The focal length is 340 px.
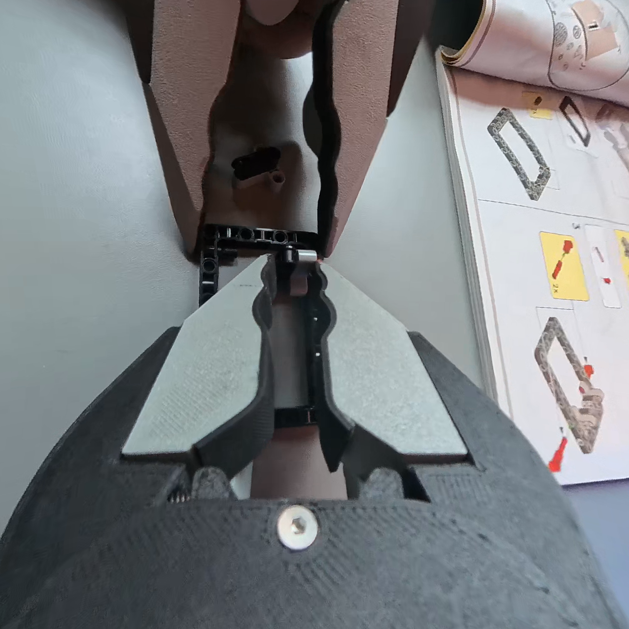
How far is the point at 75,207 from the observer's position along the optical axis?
0.135 m

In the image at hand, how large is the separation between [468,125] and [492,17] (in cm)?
5.4

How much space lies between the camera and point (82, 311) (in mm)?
129

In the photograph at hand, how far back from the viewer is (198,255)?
5.83 inches

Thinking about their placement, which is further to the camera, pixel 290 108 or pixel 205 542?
pixel 290 108

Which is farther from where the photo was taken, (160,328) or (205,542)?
(160,328)

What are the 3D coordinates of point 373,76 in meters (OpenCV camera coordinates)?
(0.021, -0.089, 0.121)

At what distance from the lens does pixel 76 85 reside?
145 millimetres

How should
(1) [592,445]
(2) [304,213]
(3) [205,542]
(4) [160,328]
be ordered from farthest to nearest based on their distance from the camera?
1. (1) [592,445]
2. (2) [304,213]
3. (4) [160,328]
4. (3) [205,542]

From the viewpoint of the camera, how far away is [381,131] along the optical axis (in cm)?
13.3

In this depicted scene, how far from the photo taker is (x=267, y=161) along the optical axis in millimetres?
155

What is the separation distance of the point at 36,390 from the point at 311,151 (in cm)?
16.6

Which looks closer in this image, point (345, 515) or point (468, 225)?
point (345, 515)

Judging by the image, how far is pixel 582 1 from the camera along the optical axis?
0.219 metres

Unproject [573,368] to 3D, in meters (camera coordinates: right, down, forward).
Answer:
(0.142, 0.029, 0.198)

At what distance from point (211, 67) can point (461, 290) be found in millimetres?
159

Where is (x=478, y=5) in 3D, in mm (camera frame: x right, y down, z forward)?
(122, -234, 247)

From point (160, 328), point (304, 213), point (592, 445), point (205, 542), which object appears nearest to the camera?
point (205, 542)

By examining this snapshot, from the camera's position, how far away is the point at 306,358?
15.4cm

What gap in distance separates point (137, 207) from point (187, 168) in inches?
1.68

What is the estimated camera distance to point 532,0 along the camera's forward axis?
0.198 metres

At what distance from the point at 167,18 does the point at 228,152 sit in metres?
0.069

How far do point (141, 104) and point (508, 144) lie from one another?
0.222 m
